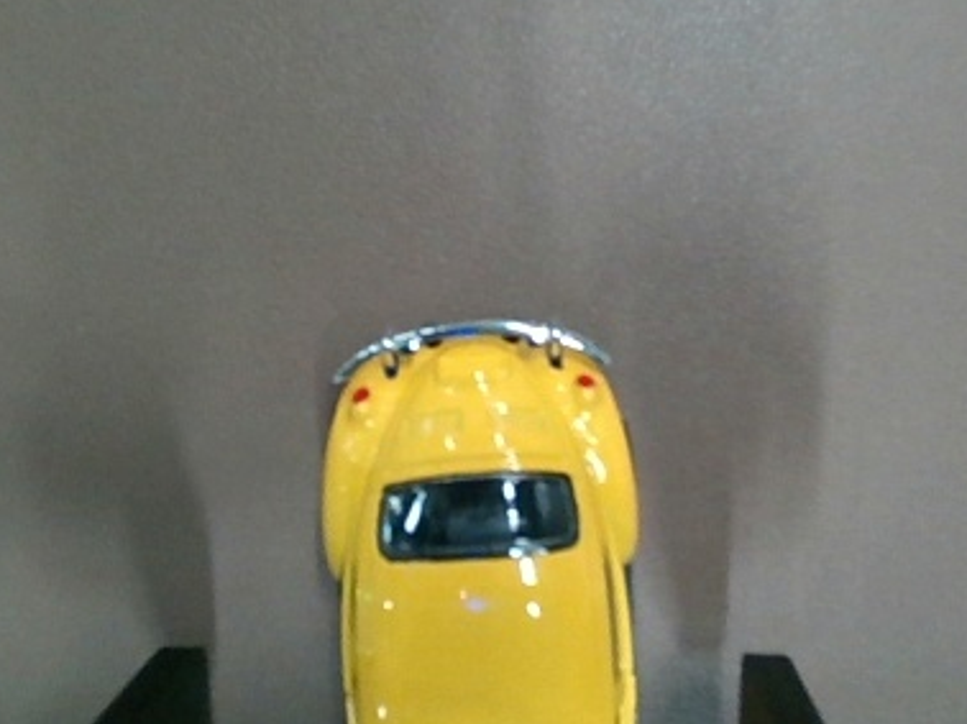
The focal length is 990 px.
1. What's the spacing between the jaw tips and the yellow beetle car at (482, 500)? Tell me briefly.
2.2 inches, roughly.
